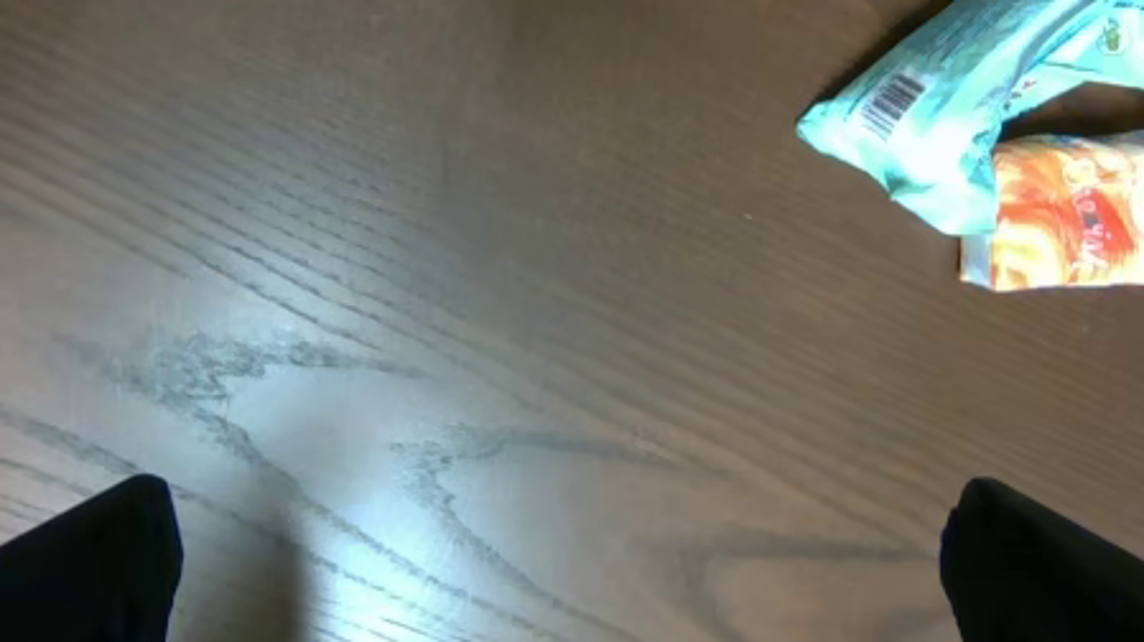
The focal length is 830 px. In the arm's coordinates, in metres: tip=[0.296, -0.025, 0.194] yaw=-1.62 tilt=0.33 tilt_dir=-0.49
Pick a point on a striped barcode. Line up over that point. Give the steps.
Striped barcode: at (900, 90)
Where the gripper would land: (472, 238)
Gap right in the image ≈ 0.142 m
Gap up in the image ≈ 0.054 m
Image right, in the arm's axes = (cos(yaw), sin(yaw)) = (cos(-1.62), sin(-1.62)) = (-0.049, -0.999)
Image up, in the arm's axes = (-sin(yaw), cos(yaw)) = (0.999, -0.049)
Move = gap right × image right + gap up × image up = 0.142 × (-0.049, -0.999) + 0.054 × (0.999, -0.049) = (0.047, -0.145) m
New position = tip + move = (0.296, -0.025) + (0.047, -0.145) = (0.343, -0.170) m
Length of the move = √(0.047² + (-0.145)²) = 0.152 m
Lined up before moving (within 0.02 m)? 0.152 ≥ 0.02, so no
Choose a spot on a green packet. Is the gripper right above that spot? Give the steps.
Green packet: at (1058, 26)
Where the gripper would land: (472, 238)
Gap right in the image ≈ 0.183 m
Gap up in the image ≈ 0.075 m
Image right, in the arm's axes = (cos(yaw), sin(yaw)) = (cos(-1.62), sin(-1.62)) = (-0.049, -0.999)
Image up, in the arm's axes = (-sin(yaw), cos(yaw)) = (0.999, -0.049)
Move = gap right × image right + gap up × image up = 0.183 × (-0.049, -0.999) + 0.075 × (0.999, -0.049) = (0.066, -0.186) m
New position = tip + move = (0.296, -0.025) + (0.066, -0.186) = (0.362, -0.211) m
Length of the move = √(0.066² + (-0.186)²) = 0.197 m
Lined up (within 0.02 m)? 0.197 ≥ 0.02, so no
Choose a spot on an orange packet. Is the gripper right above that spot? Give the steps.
Orange packet: at (1094, 202)
Where the gripper would land: (472, 238)
Gap right in the image ≈ 0.216 m
Gap up in the image ≈ 0.017 m
Image right, in the arm's axes = (cos(yaw), sin(yaw)) = (cos(-1.62), sin(-1.62)) = (-0.049, -0.999)
Image up, in the arm's axes = (-sin(yaw), cos(yaw)) = (0.999, -0.049)
Move = gap right × image right + gap up × image up = 0.216 × (-0.049, -0.999) + 0.017 × (0.999, -0.049) = (0.006, -0.217) m
New position = tip + move = (0.296, -0.025) + (0.006, -0.217) = (0.302, -0.242) m
Length of the move = √(0.006² + (-0.217)²) = 0.217 m
Lined up (within 0.02 m)? 0.217 ≥ 0.02, so no
